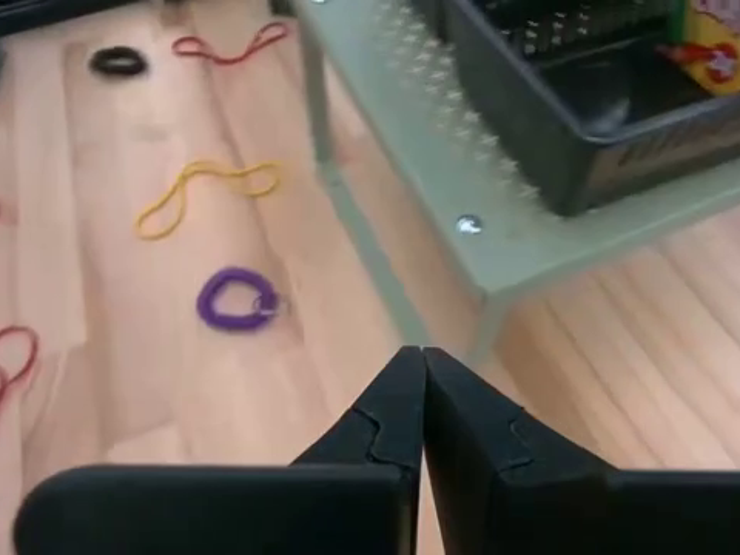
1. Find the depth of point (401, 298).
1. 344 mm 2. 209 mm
1
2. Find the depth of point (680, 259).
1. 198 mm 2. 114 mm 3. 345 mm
3
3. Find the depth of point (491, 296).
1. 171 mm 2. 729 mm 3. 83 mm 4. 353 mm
1
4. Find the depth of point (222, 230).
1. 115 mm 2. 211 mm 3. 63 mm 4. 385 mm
4
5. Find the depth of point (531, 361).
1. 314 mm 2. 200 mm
1
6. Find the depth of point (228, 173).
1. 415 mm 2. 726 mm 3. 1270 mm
1
